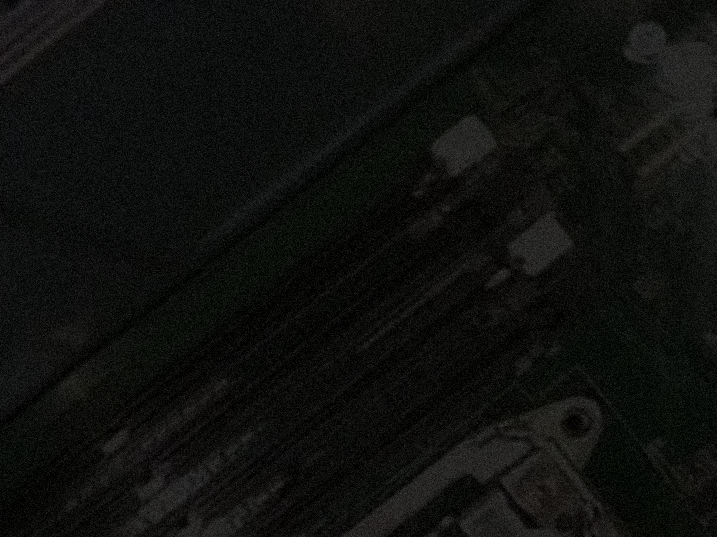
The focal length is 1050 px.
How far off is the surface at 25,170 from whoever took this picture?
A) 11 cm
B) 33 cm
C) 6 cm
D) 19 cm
A) 11 cm
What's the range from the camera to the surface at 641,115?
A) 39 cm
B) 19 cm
B) 19 cm
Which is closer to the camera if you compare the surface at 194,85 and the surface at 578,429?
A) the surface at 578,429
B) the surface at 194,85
B) the surface at 194,85
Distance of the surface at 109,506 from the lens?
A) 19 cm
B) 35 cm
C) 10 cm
A) 19 cm
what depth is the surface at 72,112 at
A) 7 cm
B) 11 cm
B) 11 cm
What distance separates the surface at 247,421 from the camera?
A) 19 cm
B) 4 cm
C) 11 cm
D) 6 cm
A) 19 cm
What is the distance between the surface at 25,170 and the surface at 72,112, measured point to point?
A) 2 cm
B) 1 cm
B) 1 cm
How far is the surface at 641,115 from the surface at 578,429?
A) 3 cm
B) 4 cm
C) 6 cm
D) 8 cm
C) 6 cm
